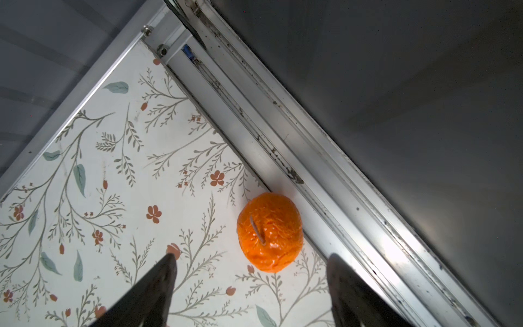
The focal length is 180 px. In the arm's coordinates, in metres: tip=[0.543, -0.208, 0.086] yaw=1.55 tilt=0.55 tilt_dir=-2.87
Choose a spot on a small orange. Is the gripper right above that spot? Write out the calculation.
Small orange: pixel (269, 228)
Spot straight below the gripper: (258, 241)
Gap right in the image ≈ 0.008 m
Gap up in the image ≈ 0.008 m
Image right, in the arm's axes = (cos(yaw), sin(yaw)) = (cos(1.55), sin(1.55)) = (0.021, 1.000)
Image up, in the arm's axes = (-sin(yaw), cos(yaw)) = (-1.000, 0.021)
Move = gap right × image right + gap up × image up = 0.008 × (0.021, 1.000) + 0.008 × (-1.000, 0.021) = (-0.008, 0.008) m
New position = tip + move = (0.543, -0.208) + (-0.008, 0.008) = (0.535, -0.200) m
Distance to move = √((-0.008)² + 0.008²) = 0.011 m
Lined up (within 0.02 m)? 0.011 < 0.02, so yes
